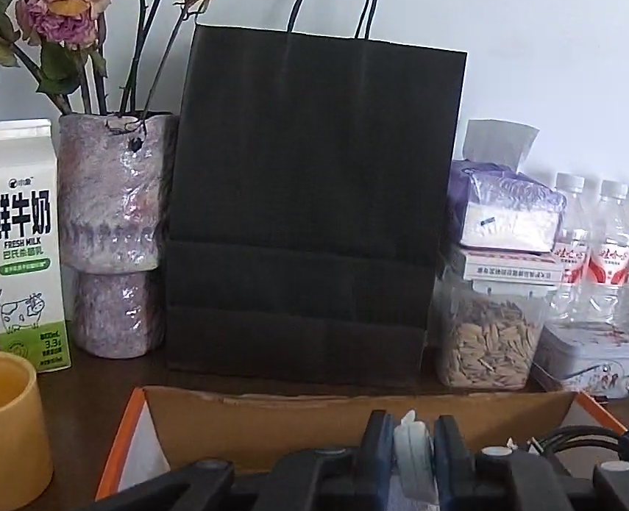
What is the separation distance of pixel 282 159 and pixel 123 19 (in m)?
0.26

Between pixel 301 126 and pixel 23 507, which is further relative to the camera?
pixel 301 126

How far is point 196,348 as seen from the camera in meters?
0.53

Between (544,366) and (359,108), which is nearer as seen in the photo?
(359,108)

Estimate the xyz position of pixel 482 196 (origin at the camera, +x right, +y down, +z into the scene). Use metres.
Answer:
(0.146, -0.053, 0.465)

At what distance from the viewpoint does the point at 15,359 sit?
0.35m

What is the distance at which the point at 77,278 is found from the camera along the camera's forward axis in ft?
1.72

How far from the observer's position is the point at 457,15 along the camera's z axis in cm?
55.2

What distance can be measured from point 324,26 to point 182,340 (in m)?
0.35

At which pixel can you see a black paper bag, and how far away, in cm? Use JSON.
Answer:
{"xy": [308, 228], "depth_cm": 50.4}

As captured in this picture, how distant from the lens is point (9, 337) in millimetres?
457

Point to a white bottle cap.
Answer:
(416, 446)

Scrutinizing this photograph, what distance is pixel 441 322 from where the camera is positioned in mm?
540

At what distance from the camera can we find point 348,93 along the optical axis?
0.48 metres

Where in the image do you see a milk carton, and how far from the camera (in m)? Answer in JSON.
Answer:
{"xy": [23, 243], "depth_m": 0.449}

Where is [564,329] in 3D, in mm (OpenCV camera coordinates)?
(269, 79, 546)

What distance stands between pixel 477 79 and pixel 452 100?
0.14 metres

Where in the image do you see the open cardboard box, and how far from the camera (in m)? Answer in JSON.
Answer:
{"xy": [345, 426], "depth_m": 0.364}

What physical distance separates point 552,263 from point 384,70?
0.23 m

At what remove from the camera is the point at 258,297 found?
51.8 cm

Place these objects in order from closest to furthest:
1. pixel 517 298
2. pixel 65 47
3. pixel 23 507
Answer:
pixel 23 507 → pixel 65 47 → pixel 517 298
